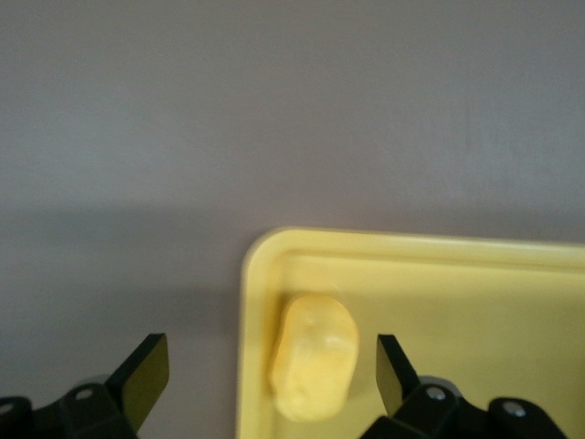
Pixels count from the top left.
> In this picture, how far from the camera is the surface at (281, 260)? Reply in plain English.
Measured from the camera, the surface at (281, 260) is 28.5 centimeters away.
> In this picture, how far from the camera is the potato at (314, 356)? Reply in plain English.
Measured from the camera, the potato at (314, 356) is 25.5 centimeters away.
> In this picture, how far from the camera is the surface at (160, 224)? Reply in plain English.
Measured from the camera, the surface at (160, 224) is 29.5 centimeters away.
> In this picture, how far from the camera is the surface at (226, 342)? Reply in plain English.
Measured from the camera, the surface at (226, 342) is 30.2 centimeters away.
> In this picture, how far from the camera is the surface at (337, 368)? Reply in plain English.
Measured from the camera, the surface at (337, 368) is 25.8 centimeters away.
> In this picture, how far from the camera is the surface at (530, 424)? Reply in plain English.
Measured from the camera, the surface at (530, 424) is 9.0 centimeters away.
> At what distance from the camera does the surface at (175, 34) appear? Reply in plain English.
From the lens, the surface at (175, 34) is about 27.8 centimeters away.
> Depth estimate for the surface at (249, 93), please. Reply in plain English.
The distance from the camera to the surface at (249, 93) is 27.9 centimeters.
